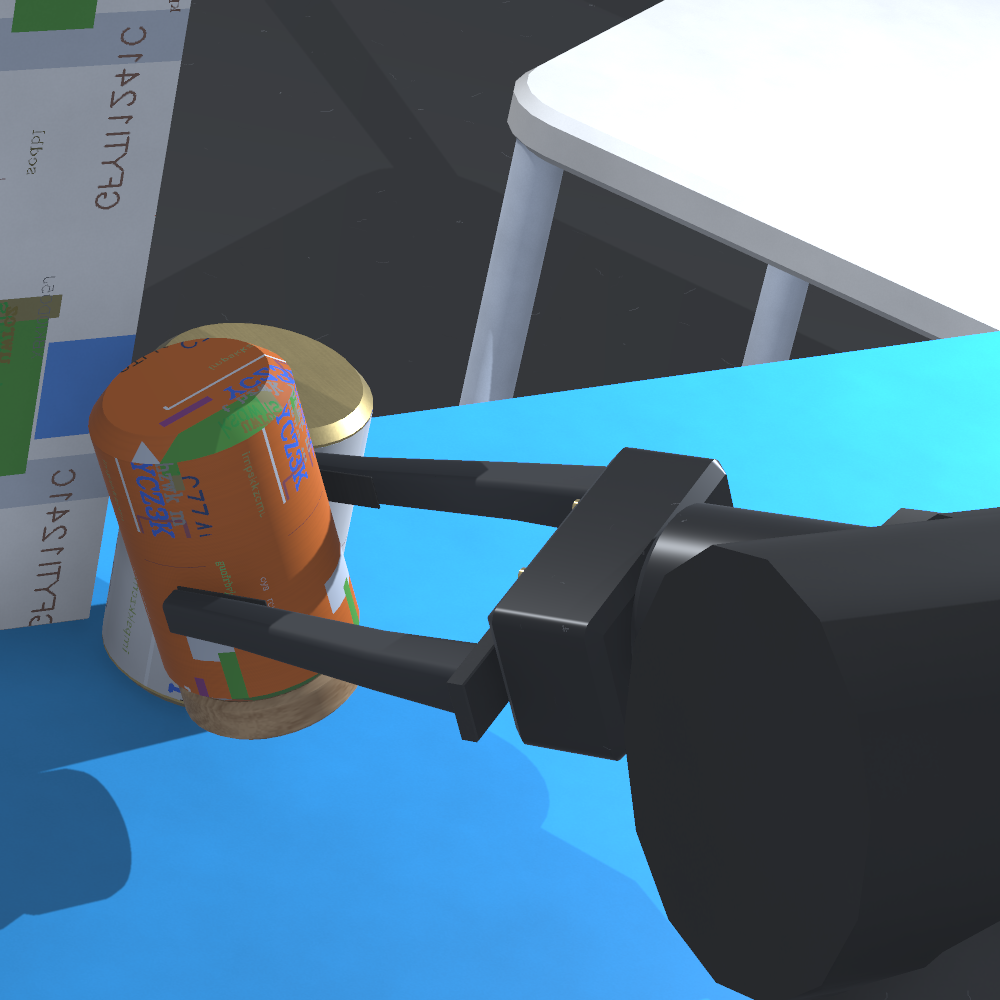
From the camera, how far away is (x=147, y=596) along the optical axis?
123.7 centimetres

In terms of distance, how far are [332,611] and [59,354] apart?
5.12 inches

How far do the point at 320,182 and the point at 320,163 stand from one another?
0.101 ft

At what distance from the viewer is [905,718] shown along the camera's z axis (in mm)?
849

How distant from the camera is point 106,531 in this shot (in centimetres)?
140.7

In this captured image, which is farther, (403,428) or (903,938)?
(403,428)

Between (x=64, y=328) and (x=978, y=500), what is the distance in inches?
16.31

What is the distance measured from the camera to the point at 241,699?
48.99 inches

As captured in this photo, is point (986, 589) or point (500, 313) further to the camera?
point (500, 313)

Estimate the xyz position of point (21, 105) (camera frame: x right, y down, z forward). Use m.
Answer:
(-0.146, -0.120, 1.231)

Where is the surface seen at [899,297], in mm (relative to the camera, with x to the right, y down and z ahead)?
(201, -102, 2036)

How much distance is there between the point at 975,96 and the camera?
7.319ft

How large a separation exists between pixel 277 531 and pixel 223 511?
20 millimetres

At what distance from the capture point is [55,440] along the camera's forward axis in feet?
4.295

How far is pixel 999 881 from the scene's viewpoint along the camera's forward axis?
86.7cm

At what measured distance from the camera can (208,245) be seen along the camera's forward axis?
2.888 metres

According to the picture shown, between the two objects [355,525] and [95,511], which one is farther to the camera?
[355,525]
